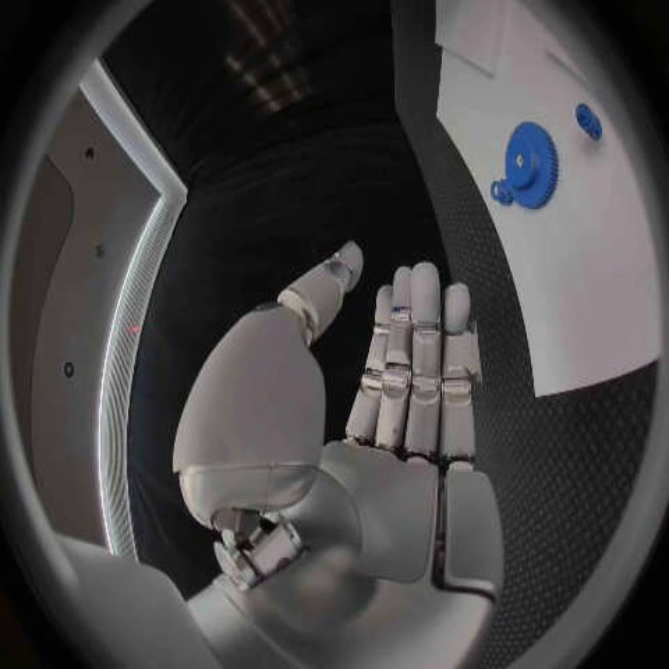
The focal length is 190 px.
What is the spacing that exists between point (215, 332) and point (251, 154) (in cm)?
105.3

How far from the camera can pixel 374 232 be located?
0.69 m

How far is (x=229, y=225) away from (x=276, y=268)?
1.482 ft

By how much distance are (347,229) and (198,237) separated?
0.92m

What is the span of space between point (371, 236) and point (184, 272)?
3.430ft

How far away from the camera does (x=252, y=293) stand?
0.73m

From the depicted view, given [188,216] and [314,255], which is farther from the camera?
[188,216]

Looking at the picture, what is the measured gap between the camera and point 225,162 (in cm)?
102.6

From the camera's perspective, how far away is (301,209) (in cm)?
78.8

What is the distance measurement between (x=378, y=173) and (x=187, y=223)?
4.136 ft

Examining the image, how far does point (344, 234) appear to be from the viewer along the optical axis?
0.71 m

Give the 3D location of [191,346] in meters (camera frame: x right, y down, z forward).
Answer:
(-0.697, 0.045, 0.743)

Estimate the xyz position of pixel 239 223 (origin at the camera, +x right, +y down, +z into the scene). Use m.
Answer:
(-0.519, -0.470, 0.853)

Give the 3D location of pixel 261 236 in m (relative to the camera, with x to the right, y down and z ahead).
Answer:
(-0.355, -0.369, 0.797)

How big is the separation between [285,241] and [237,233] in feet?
1.01

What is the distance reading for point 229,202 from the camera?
920 millimetres

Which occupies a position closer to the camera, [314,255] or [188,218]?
[314,255]

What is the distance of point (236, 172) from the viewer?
0.99 m

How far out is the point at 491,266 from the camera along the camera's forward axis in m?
0.18

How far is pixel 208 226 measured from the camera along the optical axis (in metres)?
0.91
